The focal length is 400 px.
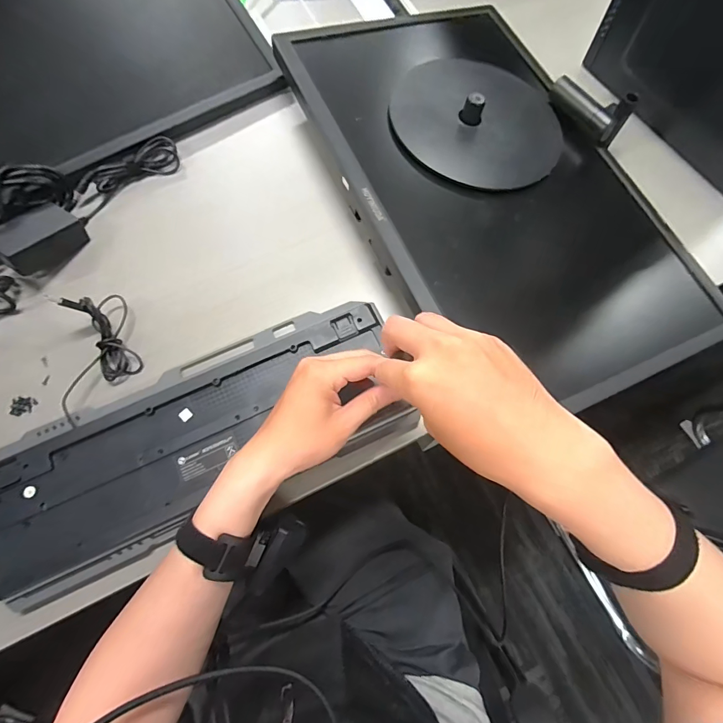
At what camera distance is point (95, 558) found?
0.37m

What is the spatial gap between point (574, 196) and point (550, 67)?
25.4 cm

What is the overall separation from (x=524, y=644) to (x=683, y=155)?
1113 millimetres

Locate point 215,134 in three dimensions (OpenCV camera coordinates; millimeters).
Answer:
(-193, -300, 559)

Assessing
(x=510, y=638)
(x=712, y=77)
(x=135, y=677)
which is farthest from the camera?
(x=510, y=638)

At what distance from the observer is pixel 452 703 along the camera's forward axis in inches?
16.32

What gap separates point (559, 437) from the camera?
0.21 metres

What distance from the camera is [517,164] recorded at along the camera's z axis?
18.41 inches

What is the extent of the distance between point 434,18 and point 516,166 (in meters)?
0.33

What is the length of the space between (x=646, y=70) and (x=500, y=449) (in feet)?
1.89

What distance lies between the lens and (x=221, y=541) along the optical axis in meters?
0.30

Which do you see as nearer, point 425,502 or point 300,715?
point 300,715

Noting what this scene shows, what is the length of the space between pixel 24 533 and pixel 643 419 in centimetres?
152.4

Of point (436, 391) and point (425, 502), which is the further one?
point (425, 502)

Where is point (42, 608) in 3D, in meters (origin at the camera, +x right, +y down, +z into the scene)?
(-0.293, 0.230, 0.367)

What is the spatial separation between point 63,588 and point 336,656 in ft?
0.89

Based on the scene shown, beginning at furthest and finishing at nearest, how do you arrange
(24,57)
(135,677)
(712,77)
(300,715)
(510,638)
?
(510,638) → (24,57) → (712,77) → (300,715) → (135,677)

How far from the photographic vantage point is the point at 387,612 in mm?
447

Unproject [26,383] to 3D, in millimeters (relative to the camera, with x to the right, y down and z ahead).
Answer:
(-358, 26, 442)

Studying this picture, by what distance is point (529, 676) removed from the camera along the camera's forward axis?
0.95 m

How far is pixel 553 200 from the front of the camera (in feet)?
1.53

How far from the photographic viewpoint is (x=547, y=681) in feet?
3.07

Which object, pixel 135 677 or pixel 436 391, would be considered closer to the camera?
pixel 436 391
